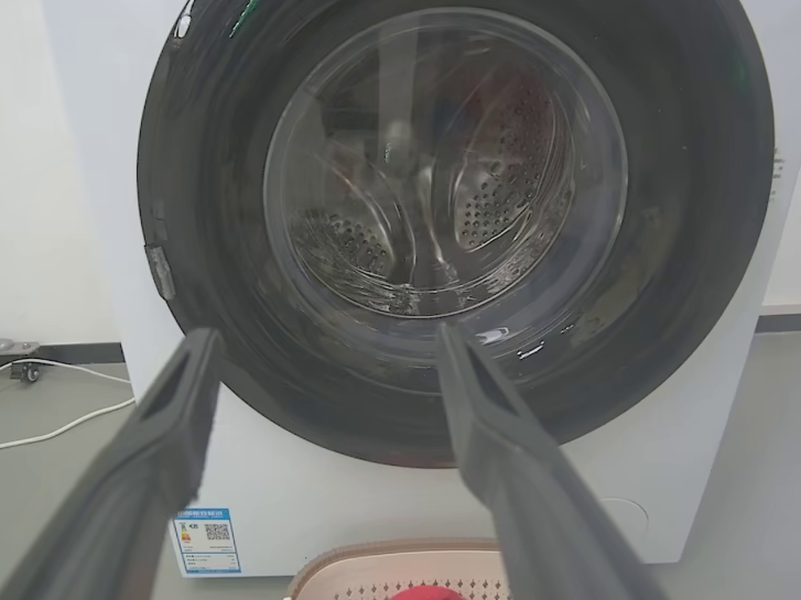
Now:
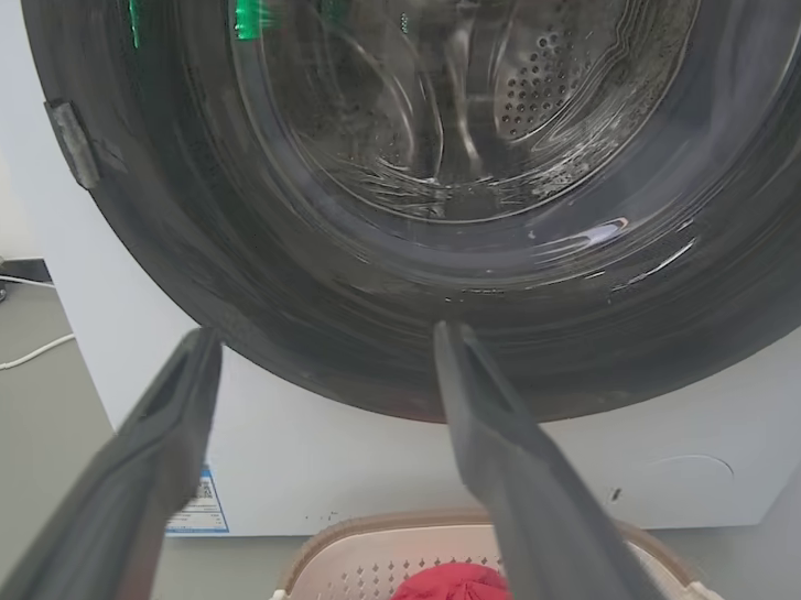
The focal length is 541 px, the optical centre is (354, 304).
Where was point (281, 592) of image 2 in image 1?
[288, 599]
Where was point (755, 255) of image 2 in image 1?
[616, 339]
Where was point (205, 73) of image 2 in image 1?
[244, 224]
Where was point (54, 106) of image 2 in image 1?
[148, 246]
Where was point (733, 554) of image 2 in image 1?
[664, 587]
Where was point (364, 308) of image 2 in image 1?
[349, 379]
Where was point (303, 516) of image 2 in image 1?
[303, 557]
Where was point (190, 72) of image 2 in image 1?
[235, 224]
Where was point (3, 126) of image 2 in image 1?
[106, 255]
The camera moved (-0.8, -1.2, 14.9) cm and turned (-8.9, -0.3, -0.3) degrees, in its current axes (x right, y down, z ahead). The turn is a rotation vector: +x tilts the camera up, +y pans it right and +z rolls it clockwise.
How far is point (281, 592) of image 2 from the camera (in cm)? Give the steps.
Match in image 1: (288, 599)
Lens distortion: small
With the camera's turn undone = (288, 599) rotated by (8.9, 0.3, 0.3) degrees = (294, 497)
Parallax in y = 497 − 592 = -95 px
Pixels from centre = 497 − 304 = 193 px
Depth = (focal length × move down − pixels from centre × move ahead) / parallax = (541 × (-1.2) − 193 × 14.9) / (-95) = (-649.2 − 2875.7) / (-95) = -3524.9 / (-95) = 37.1 cm
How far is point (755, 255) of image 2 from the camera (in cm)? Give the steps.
Match in image 1: (616, 339)
Lens distortion: too large to triangulate
Estimated depth ≈ 31.2 cm
